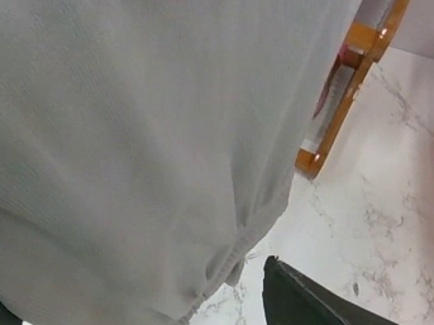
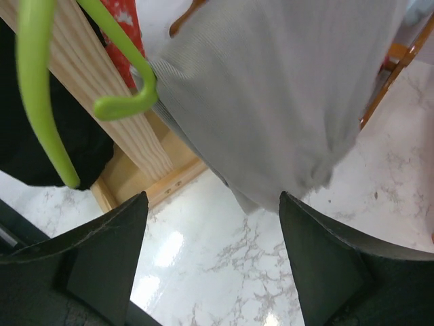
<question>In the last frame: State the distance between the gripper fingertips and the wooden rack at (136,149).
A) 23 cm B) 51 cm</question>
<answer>A) 23 cm</answer>
